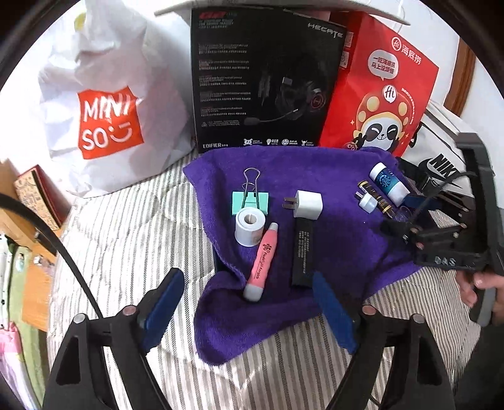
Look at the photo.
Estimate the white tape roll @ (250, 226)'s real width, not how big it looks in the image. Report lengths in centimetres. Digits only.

2.7

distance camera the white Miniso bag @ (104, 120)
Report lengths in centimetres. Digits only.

14.0

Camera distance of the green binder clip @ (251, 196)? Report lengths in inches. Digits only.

8.6

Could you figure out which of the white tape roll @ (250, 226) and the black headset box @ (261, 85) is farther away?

black headset box

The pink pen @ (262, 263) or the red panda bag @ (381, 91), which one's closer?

pink pen

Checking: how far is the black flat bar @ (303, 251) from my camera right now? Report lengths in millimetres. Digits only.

190

